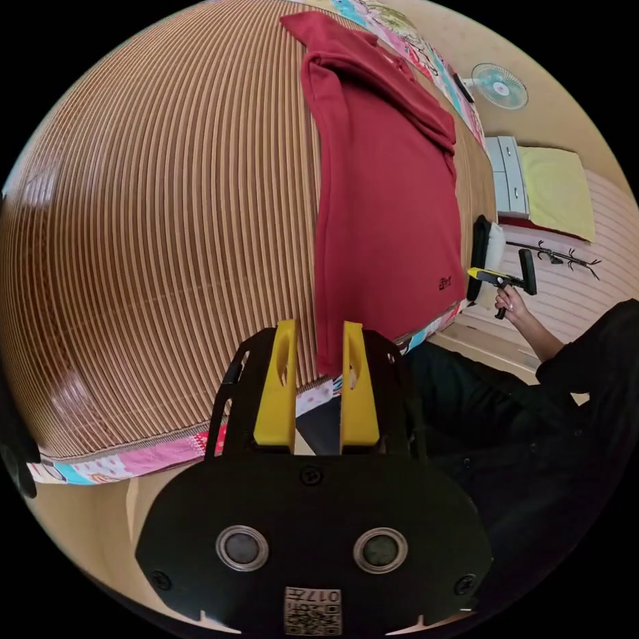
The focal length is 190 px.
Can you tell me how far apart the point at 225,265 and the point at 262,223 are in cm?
5.9

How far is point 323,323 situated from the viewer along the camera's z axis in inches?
10.27

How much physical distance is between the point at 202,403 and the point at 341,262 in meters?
0.254

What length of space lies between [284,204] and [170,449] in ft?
1.165

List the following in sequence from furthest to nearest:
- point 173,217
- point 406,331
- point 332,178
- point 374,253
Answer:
1. point 406,331
2. point 374,253
3. point 332,178
4. point 173,217

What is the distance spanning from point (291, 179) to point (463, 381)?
0.523 metres

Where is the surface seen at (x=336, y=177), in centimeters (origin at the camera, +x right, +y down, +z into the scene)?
(2.1, -17.6, 19.9)

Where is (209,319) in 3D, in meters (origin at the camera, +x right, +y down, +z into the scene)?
(-0.117, 0.000, 0.184)

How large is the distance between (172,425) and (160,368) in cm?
8.5

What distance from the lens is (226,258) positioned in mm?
178

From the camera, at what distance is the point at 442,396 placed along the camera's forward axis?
0.379 metres

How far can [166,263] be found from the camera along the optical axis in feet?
0.476

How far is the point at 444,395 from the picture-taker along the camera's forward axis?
37.7 centimetres

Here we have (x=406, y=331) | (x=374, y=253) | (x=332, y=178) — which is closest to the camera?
(x=332, y=178)

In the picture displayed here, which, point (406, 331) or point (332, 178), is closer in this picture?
point (332, 178)

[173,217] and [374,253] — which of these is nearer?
[173,217]

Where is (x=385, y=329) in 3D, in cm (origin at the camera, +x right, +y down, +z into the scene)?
(12.2, 1.7, 33.8)

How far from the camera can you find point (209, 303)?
0.180m

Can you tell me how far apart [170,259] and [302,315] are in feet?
0.543

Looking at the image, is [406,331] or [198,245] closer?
[198,245]

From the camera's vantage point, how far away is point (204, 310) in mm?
179

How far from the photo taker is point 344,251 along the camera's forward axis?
240 mm

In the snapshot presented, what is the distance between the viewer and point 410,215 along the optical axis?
30.7 centimetres
